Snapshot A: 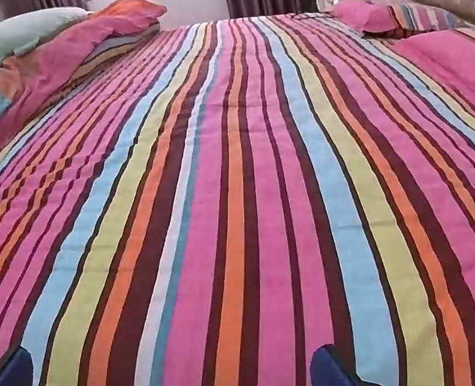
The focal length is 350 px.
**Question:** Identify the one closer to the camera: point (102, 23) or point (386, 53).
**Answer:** point (386, 53)

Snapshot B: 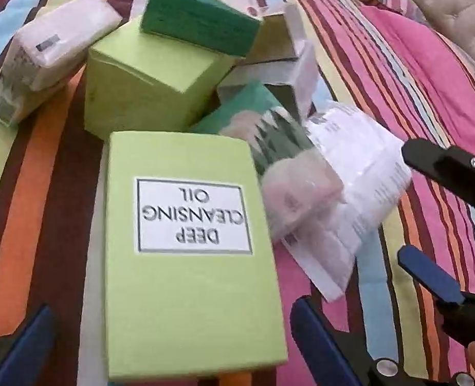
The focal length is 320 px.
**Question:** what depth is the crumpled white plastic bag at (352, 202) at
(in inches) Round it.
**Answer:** approx. 6 in

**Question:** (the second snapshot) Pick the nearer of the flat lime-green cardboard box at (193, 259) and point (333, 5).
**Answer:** the flat lime-green cardboard box at (193, 259)

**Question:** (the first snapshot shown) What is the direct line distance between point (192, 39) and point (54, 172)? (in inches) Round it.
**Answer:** approx. 33 in

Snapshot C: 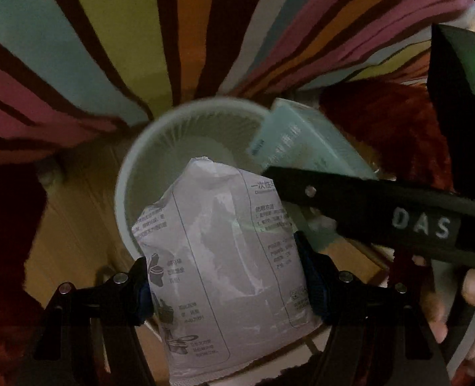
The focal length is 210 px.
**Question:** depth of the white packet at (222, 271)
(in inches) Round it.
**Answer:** approx. 3 in

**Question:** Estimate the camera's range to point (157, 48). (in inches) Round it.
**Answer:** approx. 3 in

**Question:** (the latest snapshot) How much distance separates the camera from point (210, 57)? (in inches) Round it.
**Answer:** approx. 4 in

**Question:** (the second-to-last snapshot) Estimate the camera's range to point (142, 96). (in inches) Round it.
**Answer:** approx. 5 in

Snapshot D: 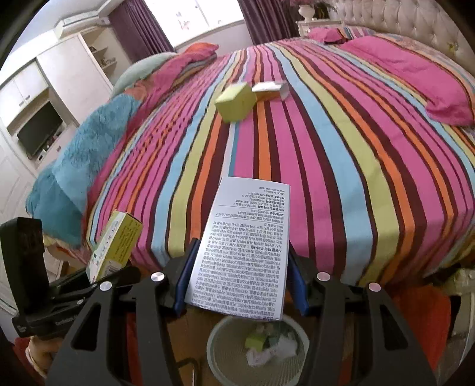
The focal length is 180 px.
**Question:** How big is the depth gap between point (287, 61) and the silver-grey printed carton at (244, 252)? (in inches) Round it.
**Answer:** approx. 18 in

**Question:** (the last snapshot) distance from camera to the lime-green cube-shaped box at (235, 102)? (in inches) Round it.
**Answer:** approx. 12 in

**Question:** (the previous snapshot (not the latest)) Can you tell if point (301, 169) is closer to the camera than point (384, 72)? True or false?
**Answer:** true

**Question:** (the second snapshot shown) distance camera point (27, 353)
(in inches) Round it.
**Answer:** approx. 3 in

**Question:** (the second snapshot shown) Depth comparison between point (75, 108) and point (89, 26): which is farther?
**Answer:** point (75, 108)

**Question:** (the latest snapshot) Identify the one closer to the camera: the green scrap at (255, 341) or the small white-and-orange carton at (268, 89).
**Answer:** the small white-and-orange carton

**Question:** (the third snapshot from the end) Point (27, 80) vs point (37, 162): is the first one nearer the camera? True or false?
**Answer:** true

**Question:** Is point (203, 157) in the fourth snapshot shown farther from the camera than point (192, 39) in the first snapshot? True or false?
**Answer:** false

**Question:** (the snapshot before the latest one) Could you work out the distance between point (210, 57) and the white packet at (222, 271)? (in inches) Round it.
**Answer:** approx. 5 in

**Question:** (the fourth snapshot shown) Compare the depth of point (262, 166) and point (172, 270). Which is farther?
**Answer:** point (262, 166)

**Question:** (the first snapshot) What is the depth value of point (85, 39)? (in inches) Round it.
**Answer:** approx. 35 in

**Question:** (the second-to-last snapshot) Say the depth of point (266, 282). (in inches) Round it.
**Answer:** approx. 3 in

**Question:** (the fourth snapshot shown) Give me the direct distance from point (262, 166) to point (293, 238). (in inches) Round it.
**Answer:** approx. 4 in

